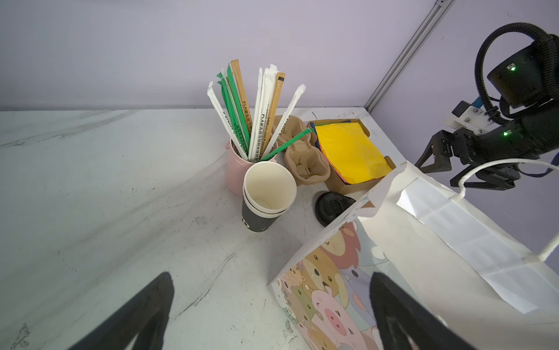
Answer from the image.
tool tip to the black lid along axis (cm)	31.5
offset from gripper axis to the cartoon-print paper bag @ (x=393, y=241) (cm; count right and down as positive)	[15.5, 10.3]
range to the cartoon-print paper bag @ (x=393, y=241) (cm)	25.7
